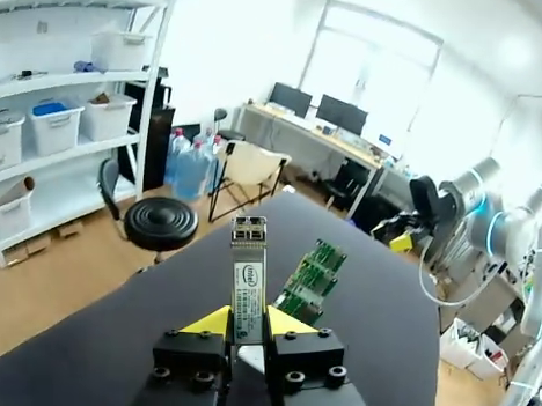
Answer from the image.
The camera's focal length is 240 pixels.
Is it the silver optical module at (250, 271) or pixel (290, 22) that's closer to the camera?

the silver optical module at (250, 271)

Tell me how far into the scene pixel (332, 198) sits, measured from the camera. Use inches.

Estimated at 103.4 inches.

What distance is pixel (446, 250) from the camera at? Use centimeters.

Its depth is about 226.7 centimeters.

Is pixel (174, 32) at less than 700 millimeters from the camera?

No

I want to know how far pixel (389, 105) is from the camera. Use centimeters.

Pixel (389, 105) sits about 273.4 centimeters away.

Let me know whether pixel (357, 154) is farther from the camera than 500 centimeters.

No

